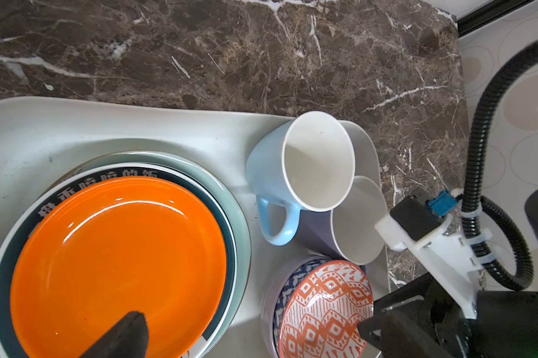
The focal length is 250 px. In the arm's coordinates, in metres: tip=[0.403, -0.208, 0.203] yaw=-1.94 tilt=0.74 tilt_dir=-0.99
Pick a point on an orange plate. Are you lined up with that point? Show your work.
Orange plate: pixel (116, 267)
Going straight down, the gripper lands at: (180, 262)
Gap right in the image ≈ -0.050 m
Gap up in the image ≈ 0.000 m
Image right, in the arm's axes = (cos(yaw), sin(yaw)) = (cos(-1.94), sin(-1.94)) = (-0.361, -0.933)
Image up, in the arm's axes = (-sin(yaw), cos(yaw)) = (0.933, -0.361)
Move = gap right · image right + gap up · image up = -0.050 · (-0.361, -0.933) + 0.000 · (0.933, -0.361) = (0.018, 0.047) m
Goal = tip + move = (0.403, -0.208) + (0.018, 0.047) = (0.421, -0.161) m
Length of the move = √(0.018² + 0.047²) = 0.050 m
Lined up (within 0.02 m)? 0.050 ≥ 0.02, so no
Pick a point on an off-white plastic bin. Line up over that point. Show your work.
Off-white plastic bin: pixel (3, 141)
Going straight down, the gripper lands at: (180, 262)
Gap right in the image ≈ -0.125 m
Gap up in the image ≈ 0.089 m
Image right, in the arm's axes = (cos(yaw), sin(yaw)) = (cos(-1.94), sin(-1.94)) = (-0.361, -0.933)
Image up, in the arm's axes = (-sin(yaw), cos(yaw)) = (0.933, -0.361)
Move = gap right · image right + gap up · image up = -0.125 · (-0.361, -0.933) + 0.089 · (0.933, -0.361) = (0.128, 0.084) m
Goal = tip + move = (0.403, -0.208) + (0.128, 0.084) = (0.531, -0.124) m
Length of the move = √(0.128² + 0.084²) = 0.153 m
Lined up already (within 0.02 m)? 0.153 ≥ 0.02, so no
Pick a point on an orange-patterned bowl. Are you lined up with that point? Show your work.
Orange-patterned bowl: pixel (323, 321)
Going straight down, the gripper lands at: (180, 262)
Gap right in the image ≈ 0.132 m
Gap up in the image ≈ -0.057 m
Image right, in the arm's axes = (cos(yaw), sin(yaw)) = (cos(-1.94), sin(-1.94)) = (-0.361, -0.933)
Image up, in the arm's axes = (-sin(yaw), cos(yaw)) = (0.933, -0.361)
Move = gap right · image right + gap up · image up = 0.132 · (-0.361, -0.933) + (-0.057) · (0.933, -0.361) = (-0.101, -0.103) m
Goal = tip + move = (0.403, -0.208) + (-0.101, -0.103) = (0.302, -0.311) m
Length of the move = √((-0.101)² + (-0.103)²) = 0.144 m
Lined up (within 0.02 m)? 0.144 ≥ 0.02, so no
